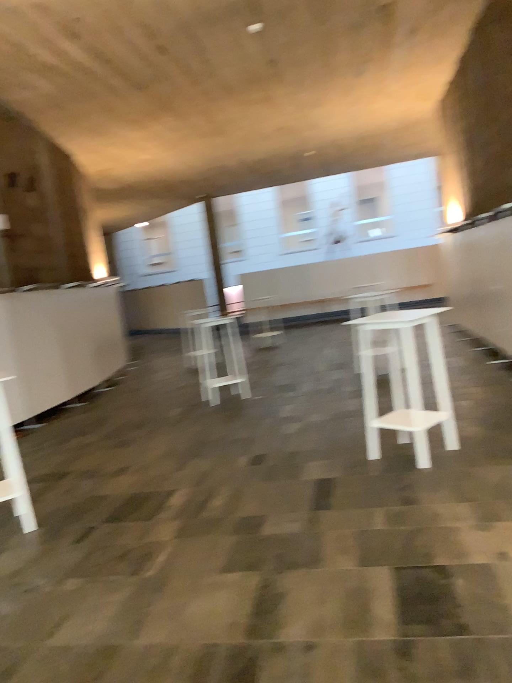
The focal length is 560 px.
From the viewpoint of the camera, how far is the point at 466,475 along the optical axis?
4078 mm

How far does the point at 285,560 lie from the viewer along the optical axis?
3219mm

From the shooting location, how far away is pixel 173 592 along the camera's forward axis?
120 inches

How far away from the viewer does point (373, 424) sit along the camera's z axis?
4.79 meters

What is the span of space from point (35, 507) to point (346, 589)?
293cm

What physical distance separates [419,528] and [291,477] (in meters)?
1.34

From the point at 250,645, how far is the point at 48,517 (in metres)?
2.44

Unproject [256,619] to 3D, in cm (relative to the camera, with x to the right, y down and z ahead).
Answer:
(1, 137, 270)

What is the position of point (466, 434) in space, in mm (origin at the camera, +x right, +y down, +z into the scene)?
(1858, 884, 4938)

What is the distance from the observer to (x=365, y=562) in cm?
307

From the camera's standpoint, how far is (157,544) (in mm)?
3660

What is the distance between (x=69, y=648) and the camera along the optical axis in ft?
8.85

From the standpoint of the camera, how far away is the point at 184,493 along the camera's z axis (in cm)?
447

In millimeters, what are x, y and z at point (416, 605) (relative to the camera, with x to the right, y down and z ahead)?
(750, 1264, 2621)

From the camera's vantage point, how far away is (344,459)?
15.7ft
